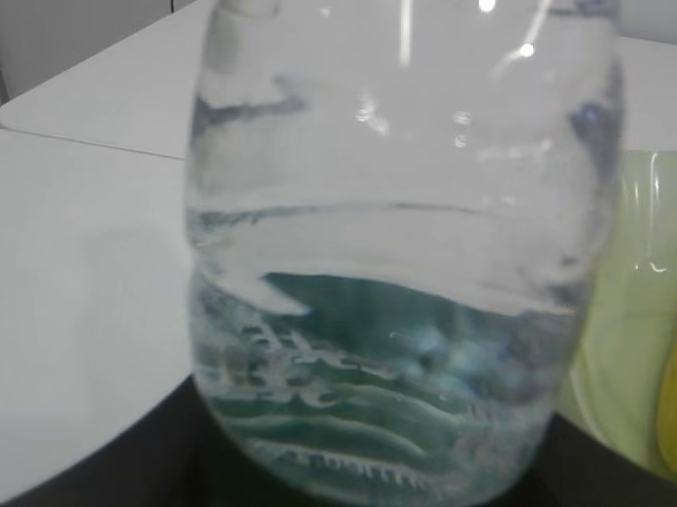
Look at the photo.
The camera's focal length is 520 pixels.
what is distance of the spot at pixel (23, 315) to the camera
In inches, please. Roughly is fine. 7in
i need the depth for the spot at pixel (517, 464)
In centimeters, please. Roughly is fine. 8cm
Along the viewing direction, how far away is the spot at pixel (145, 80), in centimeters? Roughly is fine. 40cm
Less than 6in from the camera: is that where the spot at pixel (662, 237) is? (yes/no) no
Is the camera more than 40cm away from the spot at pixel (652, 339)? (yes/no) no
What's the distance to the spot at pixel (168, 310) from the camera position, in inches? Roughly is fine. 8in
